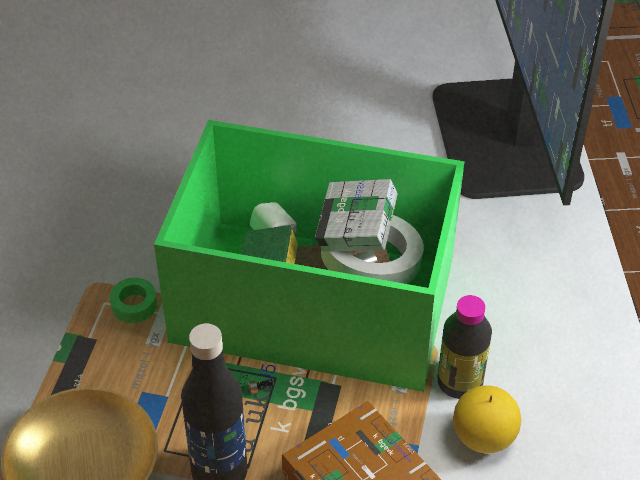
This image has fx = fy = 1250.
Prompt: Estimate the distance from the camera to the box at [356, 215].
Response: 1.38 meters

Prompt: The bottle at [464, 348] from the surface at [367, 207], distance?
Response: 0.19 meters

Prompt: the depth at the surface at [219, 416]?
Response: 1.21 meters

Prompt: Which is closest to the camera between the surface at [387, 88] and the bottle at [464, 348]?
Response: the bottle at [464, 348]

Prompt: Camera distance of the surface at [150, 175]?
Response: 1.63 meters

